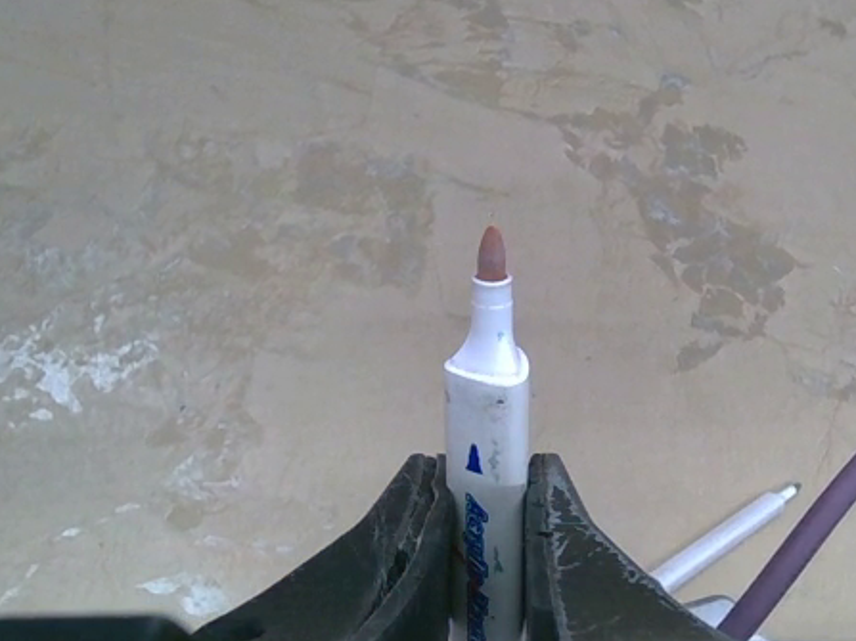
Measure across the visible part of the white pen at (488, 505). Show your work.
Physical span ≈ 1.0 cm
Edge pixels: (454, 505), (523, 505)
Span in the image = 523 - 454 = 69 px
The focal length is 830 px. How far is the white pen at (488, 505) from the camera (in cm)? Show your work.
Depth = focal length · physical span / span in the image = 830 · 1.0 / 69 = 12.0 cm
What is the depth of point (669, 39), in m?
0.546
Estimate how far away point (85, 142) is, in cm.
39.9
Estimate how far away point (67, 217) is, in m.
0.384
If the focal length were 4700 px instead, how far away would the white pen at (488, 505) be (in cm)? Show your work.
Depth = focal length · physical span / span in the image = 4700 · 1.0 / 69 = 68.1 cm
